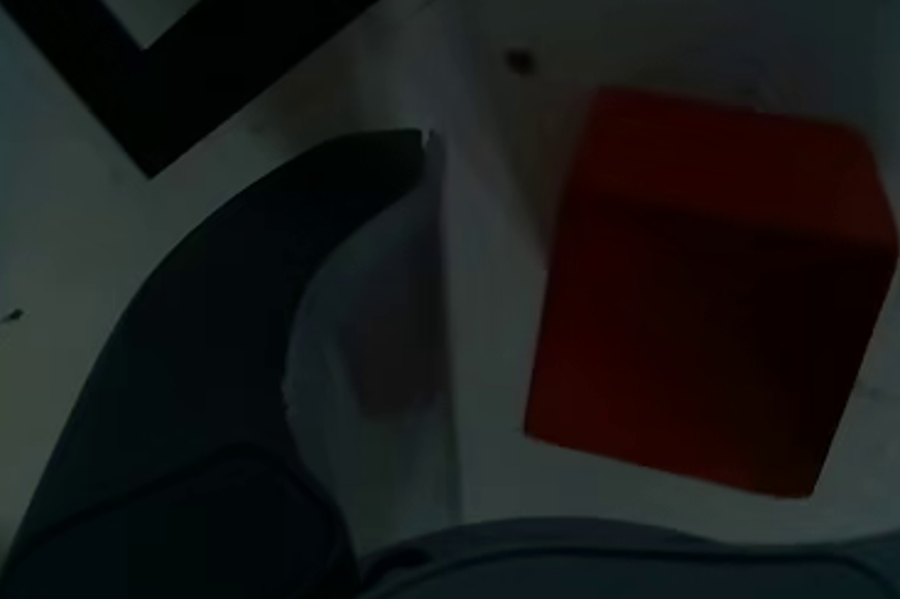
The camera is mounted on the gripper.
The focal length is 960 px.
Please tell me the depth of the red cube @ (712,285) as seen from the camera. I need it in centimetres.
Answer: ~11.0 cm.
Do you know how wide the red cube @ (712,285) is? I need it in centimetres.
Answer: ~3.7 cm.
